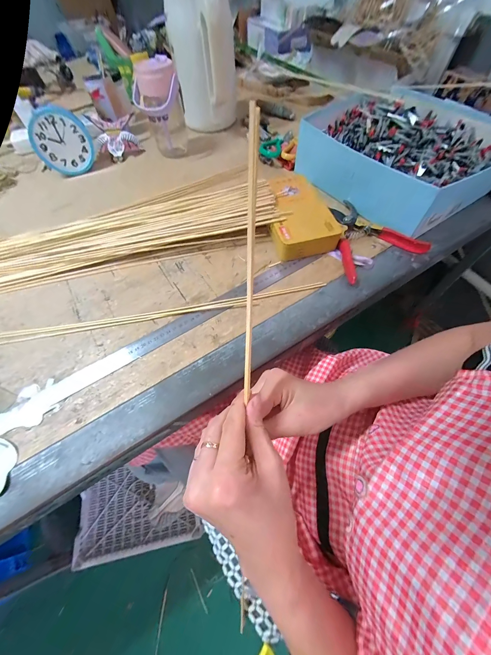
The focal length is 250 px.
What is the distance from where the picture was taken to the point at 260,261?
43.6cm

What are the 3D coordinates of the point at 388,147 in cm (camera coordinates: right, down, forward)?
(29.1, -36.7, 50.5)

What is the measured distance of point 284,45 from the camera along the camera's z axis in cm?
86.7

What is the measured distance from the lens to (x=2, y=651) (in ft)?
2.228

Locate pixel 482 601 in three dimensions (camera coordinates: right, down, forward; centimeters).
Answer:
(13.7, 15.7, 14.2)

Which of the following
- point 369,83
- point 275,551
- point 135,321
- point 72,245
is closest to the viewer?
point 275,551

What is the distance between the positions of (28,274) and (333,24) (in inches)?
36.59

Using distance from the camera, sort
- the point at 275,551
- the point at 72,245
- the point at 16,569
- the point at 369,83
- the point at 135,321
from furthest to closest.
1. the point at 369,83
2. the point at 16,569
3. the point at 72,245
4. the point at 135,321
5. the point at 275,551

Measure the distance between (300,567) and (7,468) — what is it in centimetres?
33.6

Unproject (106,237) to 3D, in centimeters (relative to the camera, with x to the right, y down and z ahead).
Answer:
(-25.3, -16.2, 44.9)

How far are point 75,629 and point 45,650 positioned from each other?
72mm

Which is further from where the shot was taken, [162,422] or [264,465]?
[162,422]

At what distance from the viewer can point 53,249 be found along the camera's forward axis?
44.3cm

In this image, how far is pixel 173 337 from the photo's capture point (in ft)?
1.212

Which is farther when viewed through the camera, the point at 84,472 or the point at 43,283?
the point at 43,283

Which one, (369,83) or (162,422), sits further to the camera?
(369,83)

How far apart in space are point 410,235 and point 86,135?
0.712 metres

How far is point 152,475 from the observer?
56.2 cm

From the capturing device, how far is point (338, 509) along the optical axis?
300mm

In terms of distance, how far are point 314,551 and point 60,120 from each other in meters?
0.879

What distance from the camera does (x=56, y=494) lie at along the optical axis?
27.4cm

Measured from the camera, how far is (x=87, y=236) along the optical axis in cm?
44.9

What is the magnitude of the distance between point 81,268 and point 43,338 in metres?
0.137
